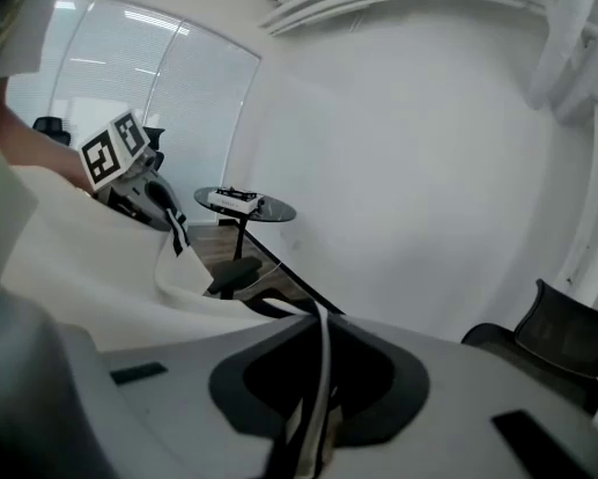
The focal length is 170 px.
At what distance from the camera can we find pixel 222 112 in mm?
1823

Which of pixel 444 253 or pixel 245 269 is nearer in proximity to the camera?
pixel 245 269

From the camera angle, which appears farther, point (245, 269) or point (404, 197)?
point (404, 197)

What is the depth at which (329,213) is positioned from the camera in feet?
4.80

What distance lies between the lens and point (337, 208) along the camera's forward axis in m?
1.40

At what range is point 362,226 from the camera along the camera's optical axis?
1253 millimetres

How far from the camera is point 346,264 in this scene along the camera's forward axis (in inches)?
54.41

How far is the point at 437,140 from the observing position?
2.622 feet

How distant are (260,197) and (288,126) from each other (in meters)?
1.07

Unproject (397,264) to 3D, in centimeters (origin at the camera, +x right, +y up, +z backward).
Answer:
(67.4, -18.1, -108.6)

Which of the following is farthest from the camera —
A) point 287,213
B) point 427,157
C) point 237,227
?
point 237,227

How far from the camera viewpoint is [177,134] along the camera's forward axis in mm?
1661

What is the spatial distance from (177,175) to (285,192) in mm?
1391

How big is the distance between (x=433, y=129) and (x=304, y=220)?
1295 mm

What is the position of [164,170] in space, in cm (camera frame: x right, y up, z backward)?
(-162.9, 78.4, -176.8)

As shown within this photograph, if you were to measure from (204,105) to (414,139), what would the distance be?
7.448ft

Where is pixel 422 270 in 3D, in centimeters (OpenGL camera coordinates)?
(79.9, -21.4, -96.5)

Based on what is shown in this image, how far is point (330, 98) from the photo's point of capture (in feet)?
4.37

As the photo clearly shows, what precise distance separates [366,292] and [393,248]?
1.370 ft

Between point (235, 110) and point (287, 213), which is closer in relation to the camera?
point (287, 213)

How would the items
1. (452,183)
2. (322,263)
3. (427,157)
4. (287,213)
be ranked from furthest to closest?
(322,263)
(287,213)
(427,157)
(452,183)

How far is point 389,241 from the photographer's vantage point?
1115 millimetres

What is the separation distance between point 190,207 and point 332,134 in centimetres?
199.9
